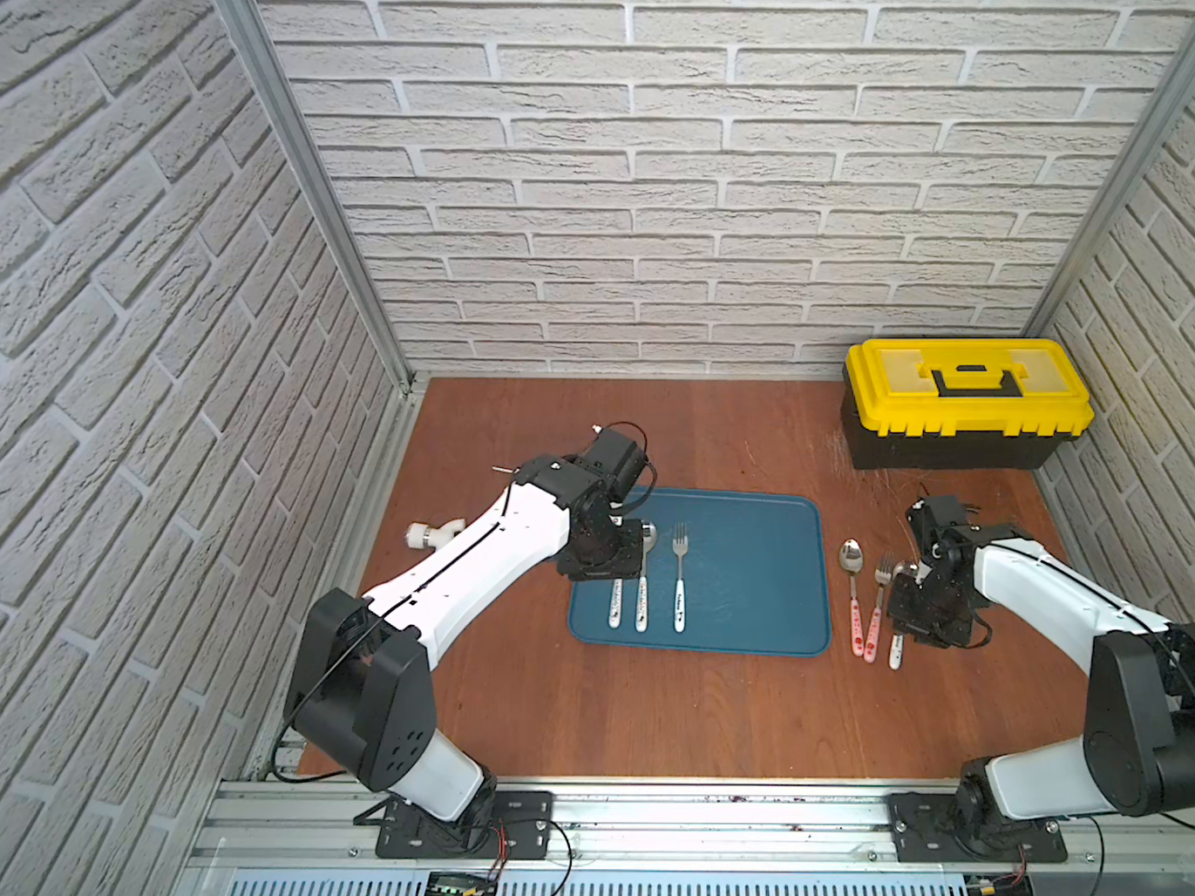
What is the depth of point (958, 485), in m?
1.081
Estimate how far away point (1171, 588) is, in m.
0.854
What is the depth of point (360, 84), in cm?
84.8
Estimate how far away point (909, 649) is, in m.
0.897
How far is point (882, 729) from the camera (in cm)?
83.6
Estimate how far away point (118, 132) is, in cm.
61.3
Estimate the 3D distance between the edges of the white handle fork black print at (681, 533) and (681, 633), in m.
0.160
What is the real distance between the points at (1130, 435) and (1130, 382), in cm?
7.8
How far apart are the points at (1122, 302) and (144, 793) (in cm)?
139.6
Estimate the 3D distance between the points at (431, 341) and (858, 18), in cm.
87.3
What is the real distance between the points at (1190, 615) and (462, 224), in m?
1.182
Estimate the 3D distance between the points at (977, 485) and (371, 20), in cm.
111.9
